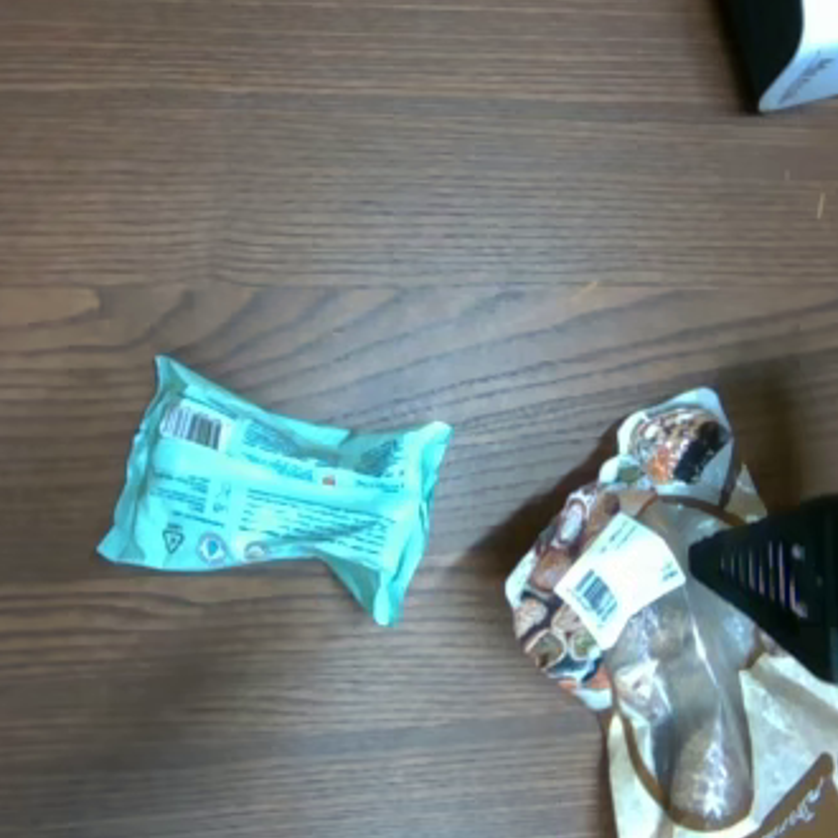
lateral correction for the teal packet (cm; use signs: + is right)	-5.5
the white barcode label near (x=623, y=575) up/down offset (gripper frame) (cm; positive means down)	14.8
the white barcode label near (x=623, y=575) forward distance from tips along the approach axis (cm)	22.1
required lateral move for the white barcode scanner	right
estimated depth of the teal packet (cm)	32.1
